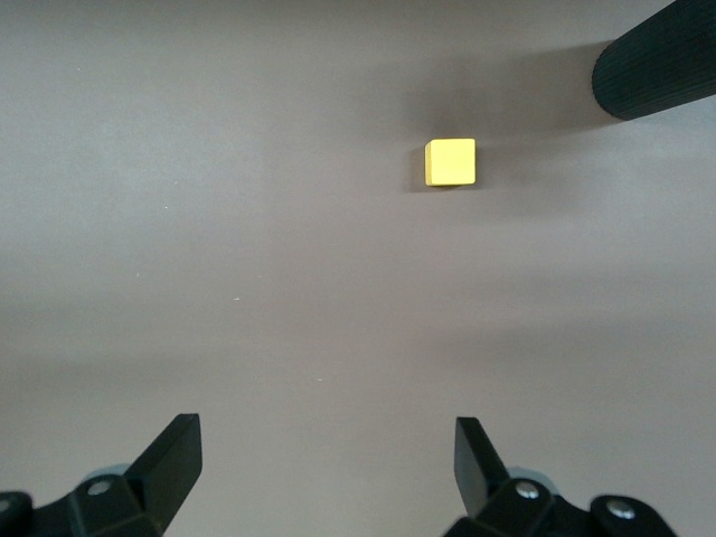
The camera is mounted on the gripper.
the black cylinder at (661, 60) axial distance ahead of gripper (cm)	25.4
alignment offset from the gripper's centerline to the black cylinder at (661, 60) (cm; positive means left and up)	[-28.9, 22.3]
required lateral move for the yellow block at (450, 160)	right
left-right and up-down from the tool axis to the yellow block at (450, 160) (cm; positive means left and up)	[-11.4, 14.4]
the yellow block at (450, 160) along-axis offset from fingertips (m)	0.337
